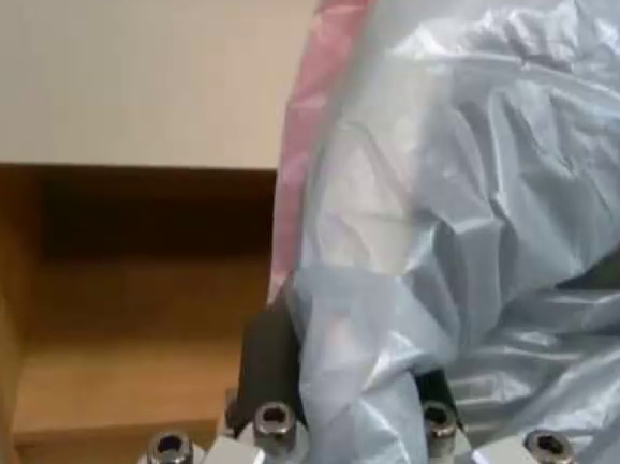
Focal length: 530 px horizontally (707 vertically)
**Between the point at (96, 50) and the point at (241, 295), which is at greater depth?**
point at (241, 295)

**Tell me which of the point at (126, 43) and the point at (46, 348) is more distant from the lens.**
point at (46, 348)

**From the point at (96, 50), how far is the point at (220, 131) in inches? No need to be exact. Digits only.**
3

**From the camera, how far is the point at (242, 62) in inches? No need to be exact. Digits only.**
14

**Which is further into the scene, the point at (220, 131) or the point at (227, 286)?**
point at (227, 286)

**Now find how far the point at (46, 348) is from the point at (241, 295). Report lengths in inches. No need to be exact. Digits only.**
9

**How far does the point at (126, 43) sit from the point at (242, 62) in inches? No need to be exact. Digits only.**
3

